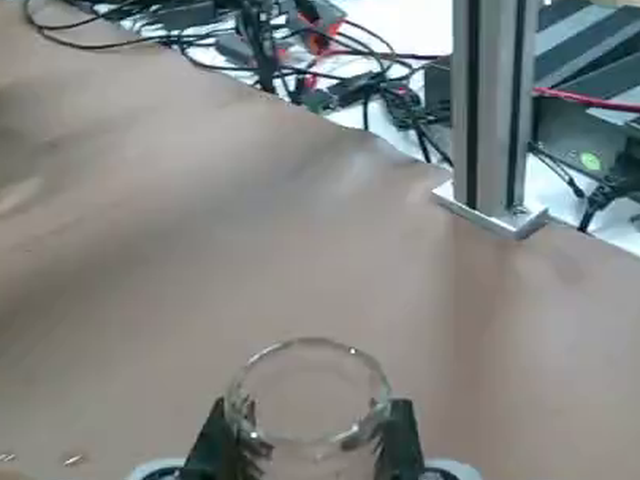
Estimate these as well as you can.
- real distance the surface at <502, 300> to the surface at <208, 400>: 18.7 cm.
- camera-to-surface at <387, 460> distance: 12.2 cm.
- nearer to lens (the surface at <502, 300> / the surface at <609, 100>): The surface at <502, 300>.
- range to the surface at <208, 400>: 34.9 cm.
